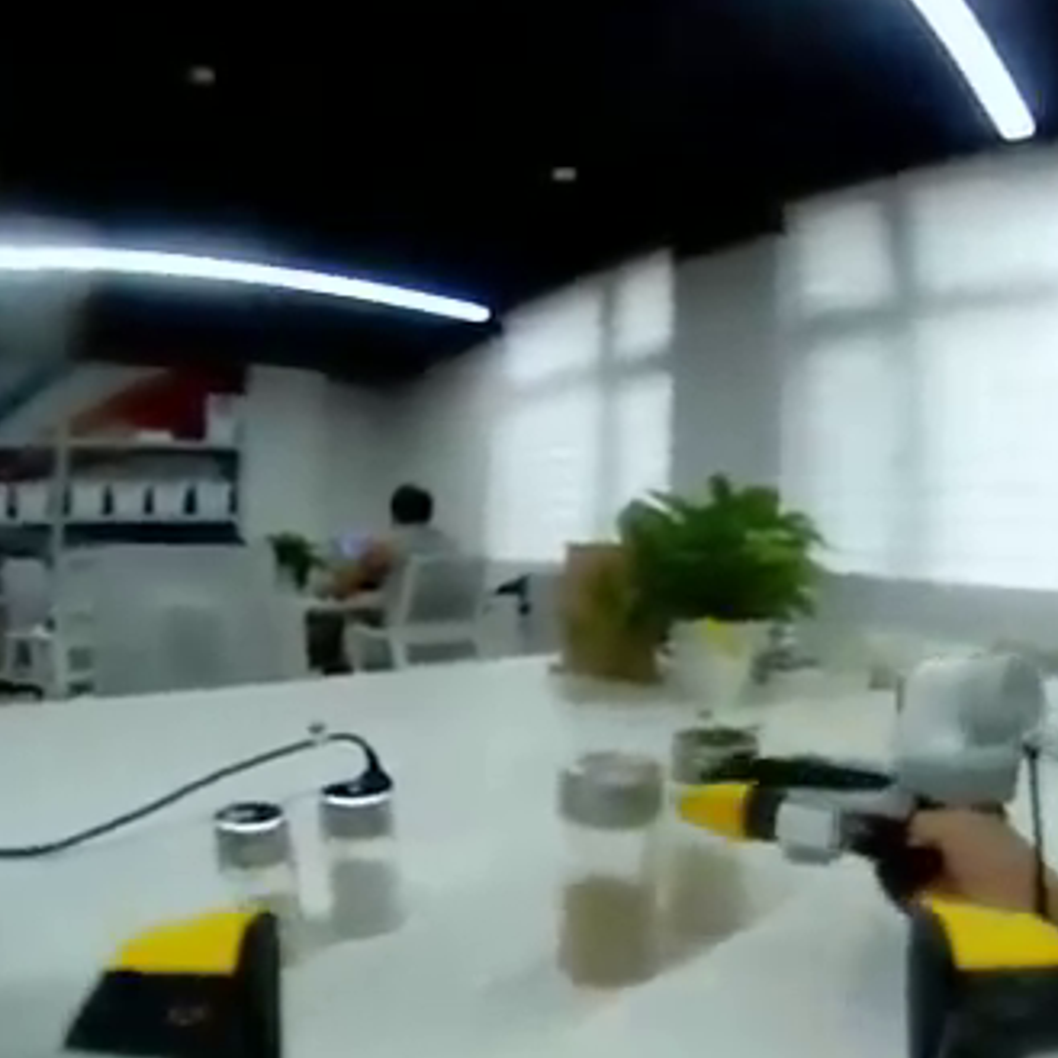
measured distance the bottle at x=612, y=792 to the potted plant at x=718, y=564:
0.781 m
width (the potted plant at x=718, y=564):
0.319 m
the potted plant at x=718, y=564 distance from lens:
1.057 m
